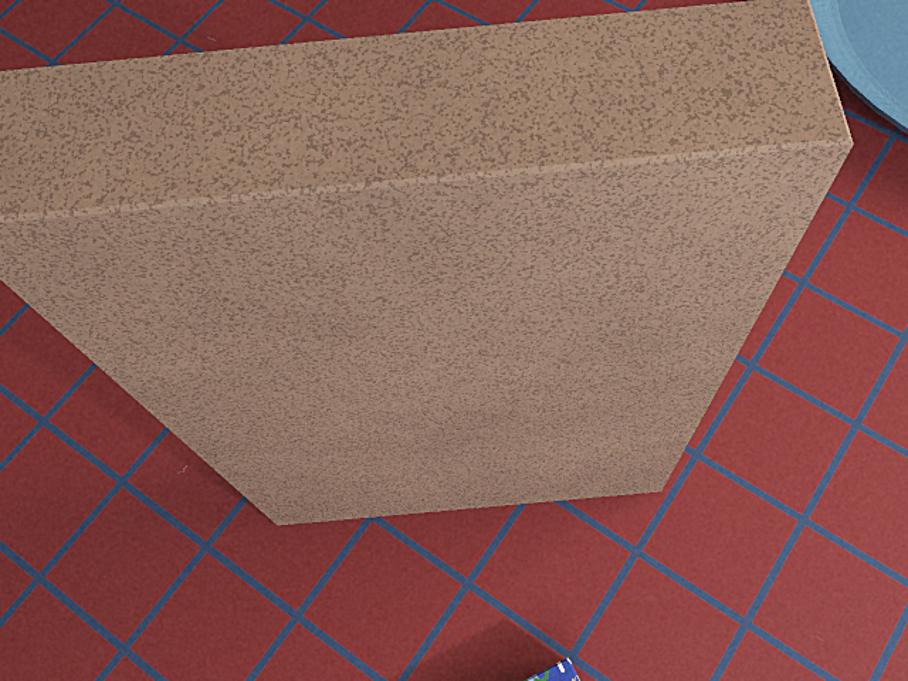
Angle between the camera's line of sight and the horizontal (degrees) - 65°
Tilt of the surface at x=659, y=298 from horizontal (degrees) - 90°
